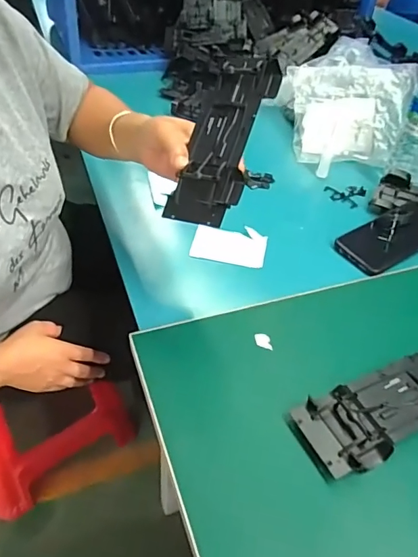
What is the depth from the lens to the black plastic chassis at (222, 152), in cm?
48.3
